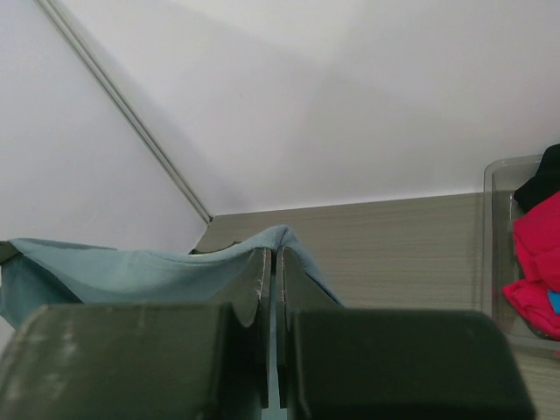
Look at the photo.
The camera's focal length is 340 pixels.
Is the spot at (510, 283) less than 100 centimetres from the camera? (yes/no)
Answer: Yes.
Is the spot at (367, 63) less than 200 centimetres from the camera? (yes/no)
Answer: Yes.
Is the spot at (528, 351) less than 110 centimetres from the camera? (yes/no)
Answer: Yes.
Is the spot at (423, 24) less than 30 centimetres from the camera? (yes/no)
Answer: No.
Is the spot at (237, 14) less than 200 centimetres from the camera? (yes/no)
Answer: Yes.
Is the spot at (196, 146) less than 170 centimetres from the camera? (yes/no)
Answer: Yes.
